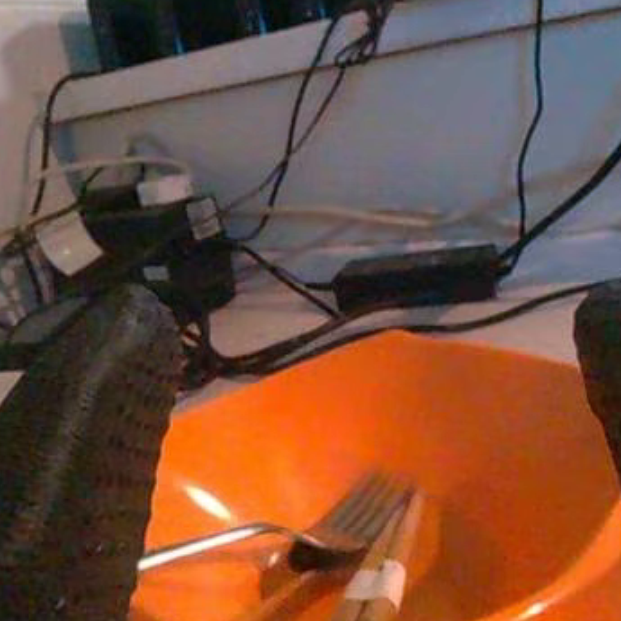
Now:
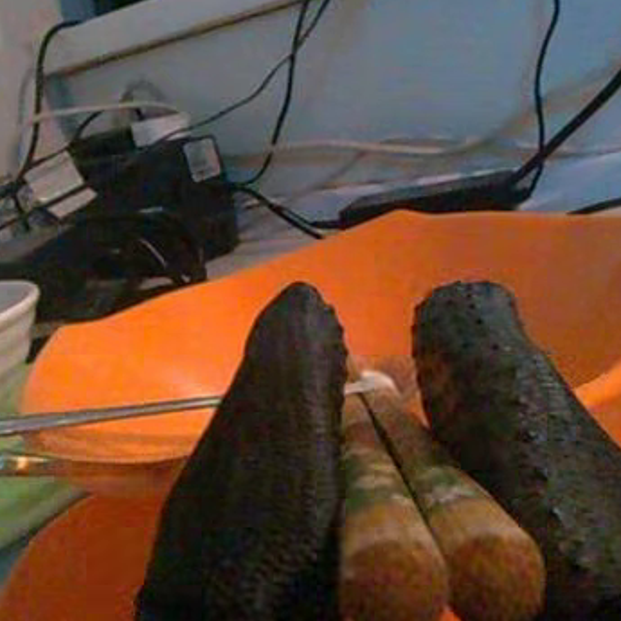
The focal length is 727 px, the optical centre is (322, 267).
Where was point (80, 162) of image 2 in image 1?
[87, 219]
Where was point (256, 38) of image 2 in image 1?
[259, 103]
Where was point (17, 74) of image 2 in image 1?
[24, 122]
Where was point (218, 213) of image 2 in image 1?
[217, 274]
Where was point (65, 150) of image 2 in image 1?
[73, 208]
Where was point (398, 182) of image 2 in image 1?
[388, 246]
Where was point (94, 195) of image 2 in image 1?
[101, 253]
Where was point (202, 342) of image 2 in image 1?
[222, 453]
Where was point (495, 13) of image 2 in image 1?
[483, 102]
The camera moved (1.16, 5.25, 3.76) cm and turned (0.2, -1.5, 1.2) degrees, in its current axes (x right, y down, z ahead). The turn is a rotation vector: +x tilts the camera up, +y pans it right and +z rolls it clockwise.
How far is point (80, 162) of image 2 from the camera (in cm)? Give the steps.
Same point in image 1: (87, 219)
Lens distortion: small
Without the rotation = (87, 219) rotated by (-0.2, 1.5, -1.2) degrees = (107, 227)
Disparity in y = 227 - 162 = 65 px
Pixels from centre = 227 - 267 = -40 px
Depth = (focal length * move down - pixels from centre * move ahead) / disparity = (727 * 5.25 - (-40) * 3.76) / 65 = (3816.75 - (-150.4)) / 65 = 3967.15 / 65 = 61.0 cm
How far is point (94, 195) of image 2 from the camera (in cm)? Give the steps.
Same point in image 1: (101, 253)
Lens distortion: small
Without the rotation = (101, 253) rotated by (-0.2, 1.5, -1.2) degrees = (121, 260)
Disparity in y = 260 - 195 = 65 px
Pixels from centre = 260 - 267 = -7 px
Depth = (focal length * move down - pixels from centre * move ahead) / disparity = (727 * 5.25 - (-7) * 3.76) / 65 = (3816.75 - (-26.32)) / 65 = 3843.07 / 65 = 59.1 cm
